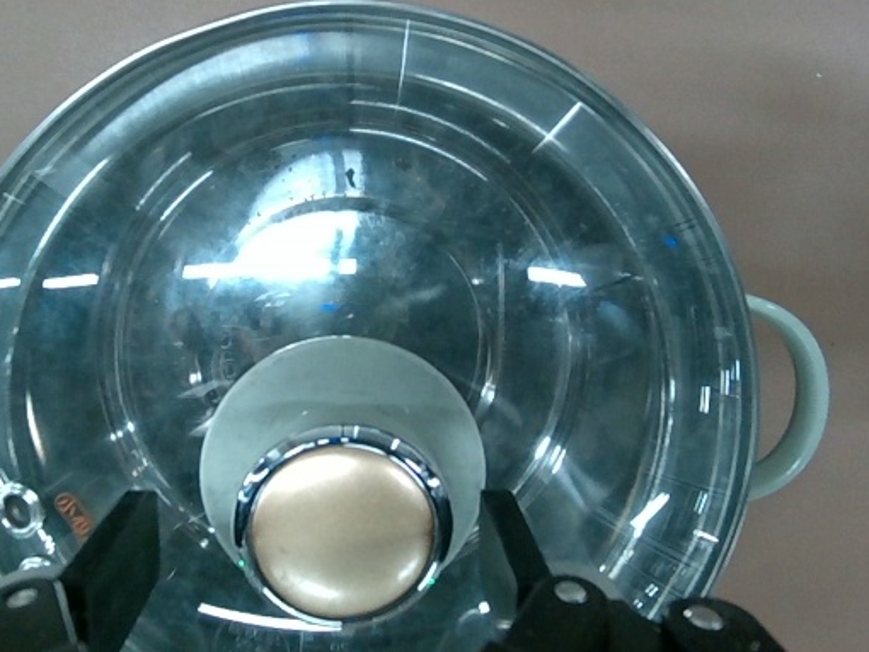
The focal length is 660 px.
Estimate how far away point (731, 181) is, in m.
0.322
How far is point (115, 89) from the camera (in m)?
0.180
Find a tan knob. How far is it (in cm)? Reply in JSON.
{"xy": [336, 531], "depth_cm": 13.5}
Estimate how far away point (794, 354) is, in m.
0.208
